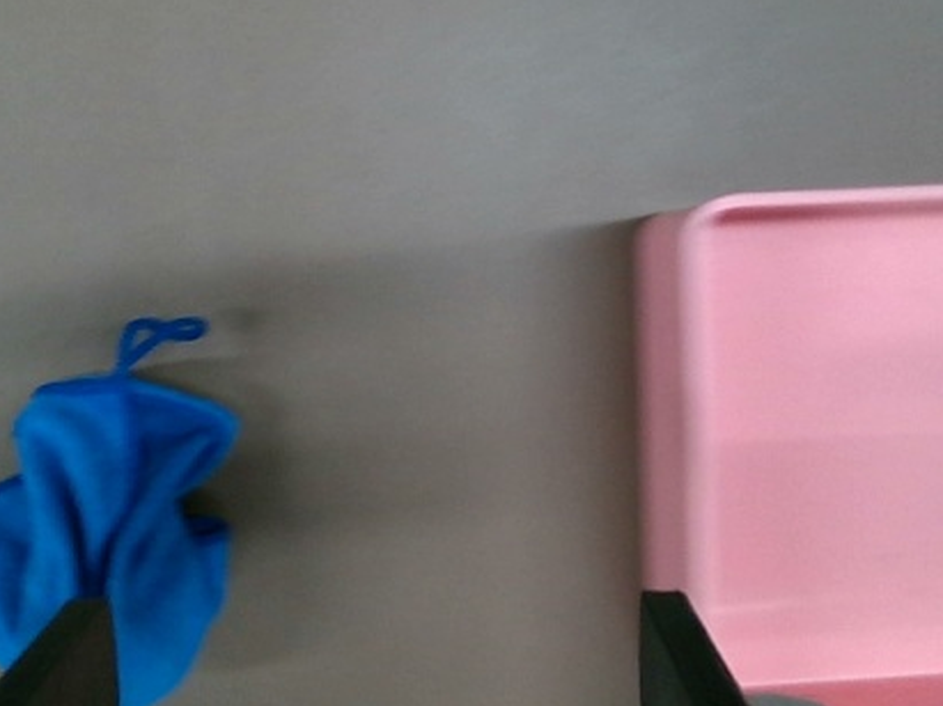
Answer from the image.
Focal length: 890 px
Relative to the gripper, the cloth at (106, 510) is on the left.
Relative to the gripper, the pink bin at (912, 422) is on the right.
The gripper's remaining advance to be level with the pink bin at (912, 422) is 22 centimetres.
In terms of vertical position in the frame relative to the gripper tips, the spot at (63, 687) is further down.
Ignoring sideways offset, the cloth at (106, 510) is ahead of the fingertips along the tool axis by 17 centimetres.
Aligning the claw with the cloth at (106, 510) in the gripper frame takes 11 centimetres to the left and 4 centimetres down.
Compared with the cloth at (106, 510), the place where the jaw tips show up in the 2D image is lower.
